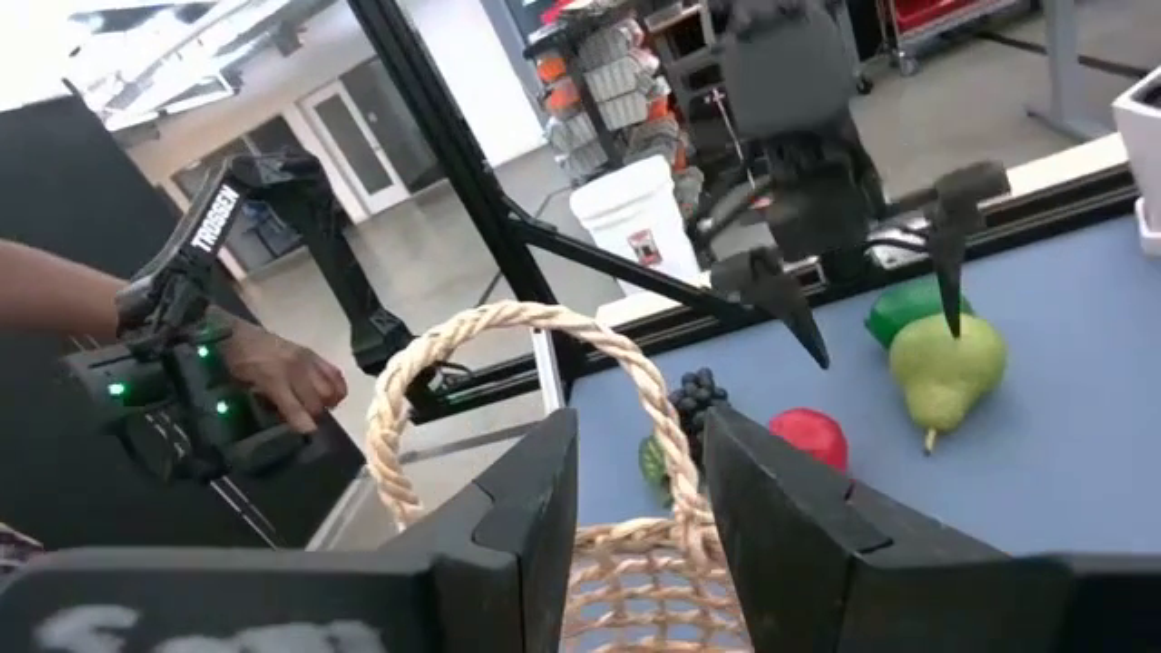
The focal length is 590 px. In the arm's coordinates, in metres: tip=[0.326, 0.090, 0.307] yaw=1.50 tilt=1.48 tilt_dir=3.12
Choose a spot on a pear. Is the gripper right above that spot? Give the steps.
Pear: pixel (946, 365)
Where the gripper would land: below the image
Offset right in the image ~ 0.169 m
Offset up in the image ~ 0.301 m
Image right, in the arm's axes = (cos(yaw), sin(yaw)) = (cos(1.50), sin(1.50)) = (0.071, 0.997)
Image up, in the arm's axes = (-sin(yaw), cos(yaw)) = (-0.997, 0.071)
Move = offset right * image right + offset up * image up = 0.169 * (0.071, 0.997) + 0.301 * (-0.997, 0.071) = (-0.288, 0.190) m
Target = tip + move = (0.326, 0.090) + (-0.288, 0.190) = (0.038, 0.280) m
Length of the move = sqrt((-0.288)**2 + 0.190**2) = 0.345 m
Lined up (within 0.02 m)? 0.345 >= 0.02, so no
